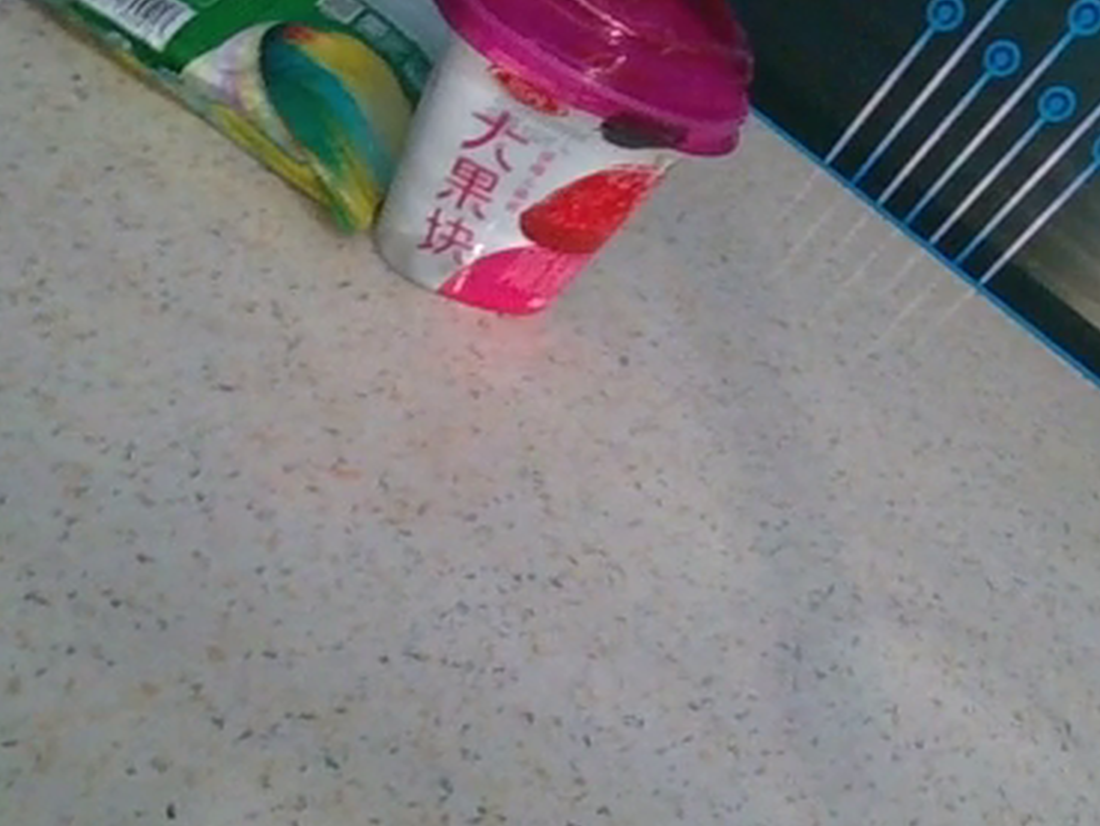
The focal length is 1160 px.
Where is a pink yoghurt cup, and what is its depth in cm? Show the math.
Location: (564, 96)
Edge pixels: (436, 72), (738, 140)
Apparent size = √((738 − 436)² + (140 − 72)²) = 310 px
Real size ≈ 8.8 cm
Depth = focal length × real size ÷ apparent size = 1160 × 8.8 ÷ 310 = 32.9 cm
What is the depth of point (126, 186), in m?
0.335
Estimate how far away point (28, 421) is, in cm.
27.5
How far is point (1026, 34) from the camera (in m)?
0.573
